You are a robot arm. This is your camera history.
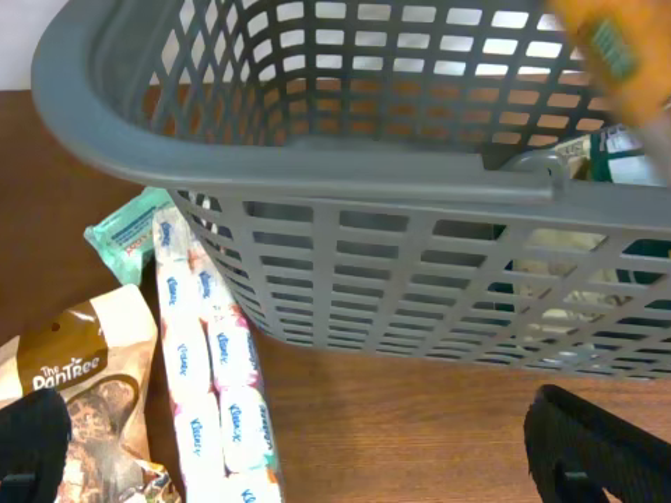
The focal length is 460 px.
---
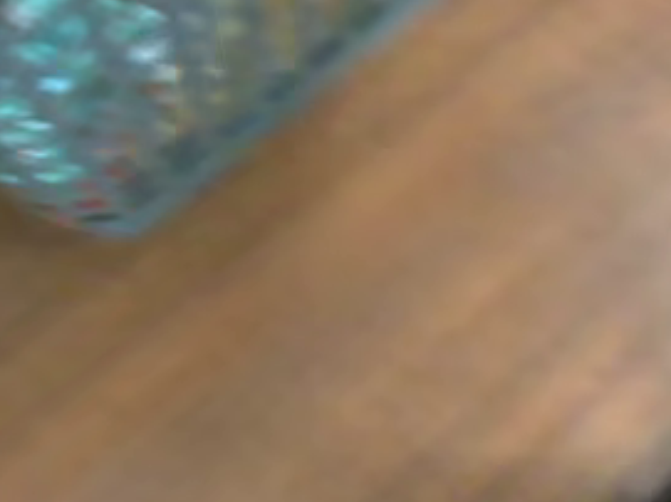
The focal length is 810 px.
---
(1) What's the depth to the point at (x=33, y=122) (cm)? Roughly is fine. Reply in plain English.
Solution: Its depth is about 35 cm.
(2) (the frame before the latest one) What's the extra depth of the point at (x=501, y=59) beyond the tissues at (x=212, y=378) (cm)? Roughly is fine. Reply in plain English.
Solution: Just about 8 cm.
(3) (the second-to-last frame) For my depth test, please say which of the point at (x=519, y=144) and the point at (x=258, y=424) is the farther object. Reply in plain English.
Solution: The point at (x=519, y=144) sits farther back.
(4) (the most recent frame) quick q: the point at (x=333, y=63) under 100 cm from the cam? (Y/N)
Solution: Y
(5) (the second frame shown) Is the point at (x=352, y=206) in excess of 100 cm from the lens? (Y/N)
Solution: N
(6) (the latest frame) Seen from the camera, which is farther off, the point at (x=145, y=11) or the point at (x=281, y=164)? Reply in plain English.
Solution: The point at (x=281, y=164) is the farther one.
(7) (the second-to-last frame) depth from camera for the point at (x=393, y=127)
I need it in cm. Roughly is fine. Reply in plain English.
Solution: Approximately 46 cm.
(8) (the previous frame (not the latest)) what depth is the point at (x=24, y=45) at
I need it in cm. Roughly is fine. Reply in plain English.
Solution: The depth is 50 cm.
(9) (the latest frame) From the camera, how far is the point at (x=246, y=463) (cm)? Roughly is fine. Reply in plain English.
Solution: I'd estimate 45 cm.
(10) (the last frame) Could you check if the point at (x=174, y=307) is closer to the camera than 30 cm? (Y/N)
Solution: N
